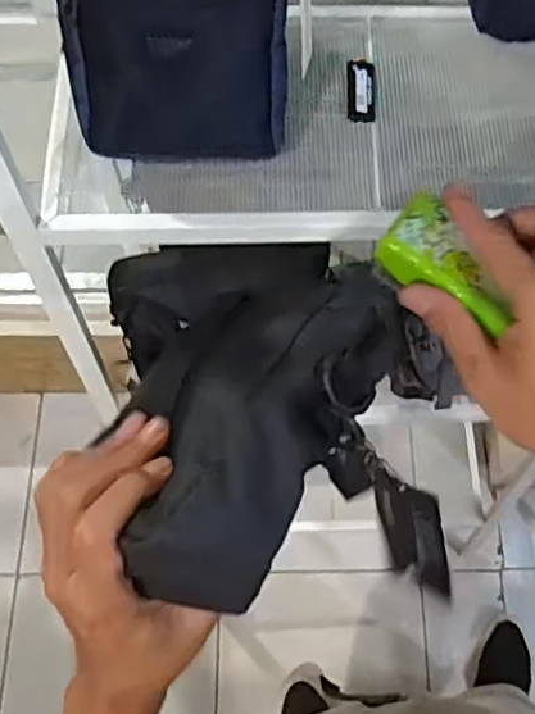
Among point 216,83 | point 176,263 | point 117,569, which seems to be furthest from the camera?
point 176,263

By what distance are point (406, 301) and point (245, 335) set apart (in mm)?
90

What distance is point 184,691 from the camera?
134.6 centimetres

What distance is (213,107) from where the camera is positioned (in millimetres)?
553

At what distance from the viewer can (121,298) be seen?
763 millimetres

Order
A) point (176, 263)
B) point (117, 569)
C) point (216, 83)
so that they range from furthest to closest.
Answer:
point (176, 263) → point (216, 83) → point (117, 569)

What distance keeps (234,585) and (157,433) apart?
0.276 ft

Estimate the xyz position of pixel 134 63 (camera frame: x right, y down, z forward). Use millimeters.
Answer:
(-93, -209, 531)

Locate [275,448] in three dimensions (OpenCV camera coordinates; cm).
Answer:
(0.4, 4.1, 32.3)

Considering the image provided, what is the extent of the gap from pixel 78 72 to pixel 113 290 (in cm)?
26.0

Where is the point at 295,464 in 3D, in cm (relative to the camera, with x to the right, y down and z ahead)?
(1.4, 4.9, 32.8)

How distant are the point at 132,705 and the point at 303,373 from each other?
192 mm

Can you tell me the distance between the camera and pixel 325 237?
0.59 m

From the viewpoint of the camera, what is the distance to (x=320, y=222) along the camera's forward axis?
594 millimetres

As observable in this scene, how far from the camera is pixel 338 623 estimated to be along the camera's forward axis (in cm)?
138.6

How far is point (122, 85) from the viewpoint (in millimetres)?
542

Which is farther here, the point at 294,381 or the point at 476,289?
the point at 476,289

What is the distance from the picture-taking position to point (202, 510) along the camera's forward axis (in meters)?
0.31

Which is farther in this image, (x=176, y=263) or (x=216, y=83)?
(x=176, y=263)

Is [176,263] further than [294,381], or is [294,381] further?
[176,263]

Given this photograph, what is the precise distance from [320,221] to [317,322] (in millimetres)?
262

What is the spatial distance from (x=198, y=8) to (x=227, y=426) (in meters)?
0.33

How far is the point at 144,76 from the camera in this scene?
1.764 feet
